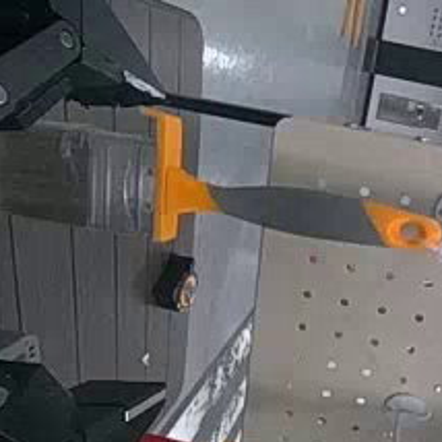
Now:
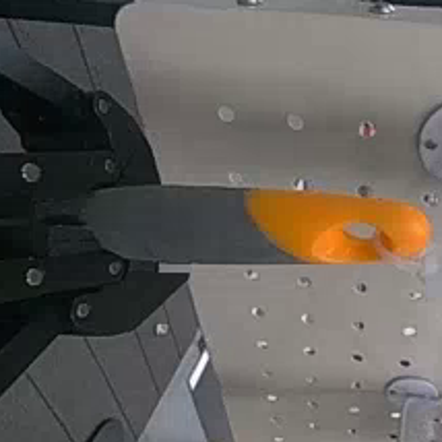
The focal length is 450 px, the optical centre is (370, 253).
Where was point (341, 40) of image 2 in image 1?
[399, 150]
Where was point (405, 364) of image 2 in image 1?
[403, 381]
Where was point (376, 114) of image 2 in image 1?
[413, 192]
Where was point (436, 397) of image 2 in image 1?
[422, 414]
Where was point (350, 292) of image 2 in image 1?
[373, 313]
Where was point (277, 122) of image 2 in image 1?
[353, 191]
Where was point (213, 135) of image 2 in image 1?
hidden
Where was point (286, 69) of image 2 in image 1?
[365, 161]
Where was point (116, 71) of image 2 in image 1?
hidden
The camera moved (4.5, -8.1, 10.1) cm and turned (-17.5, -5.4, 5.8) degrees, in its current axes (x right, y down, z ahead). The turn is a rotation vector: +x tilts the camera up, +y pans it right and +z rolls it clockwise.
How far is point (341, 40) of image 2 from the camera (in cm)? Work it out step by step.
In image 1: (399, 150)
Lens distortion: small
Without the rotation = (399, 150) rotated by (17.5, 5.4, -5.8) degrees = (429, -18)
Parallax in x = 429 − 341 = 88 px
Pixels from centre = 429 − 370 = 59 px
Depth = (focal length × move right − pixels from centre × move ahead) ÷ parallax = (450 × 4.5 − 59 × 10.1) ÷ 88 = (2025 − 595.9) ÷ 88 = 1429.1 ÷ 88 = 16.2 cm
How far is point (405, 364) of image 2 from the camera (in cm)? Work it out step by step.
In image 1: (403, 381)
Lens distortion: small
Without the rotation = (403, 381) rotated by (17.5, 5.4, -5.8) degrees = (450, 235)
Parallax in y = 235 − 364 = -129 px
Pixels from centre = 235 − 253 = -18 px
Depth = (focal length × move down − pixels from centre × move ahead) ÷ parallax = (450 × (-8.1) − (-18) × 10.1) ÷ (-129) = (-3645 − (-181.8)) ÷ (-129) = -3463.2 ÷ (-129) = 26.8 cm
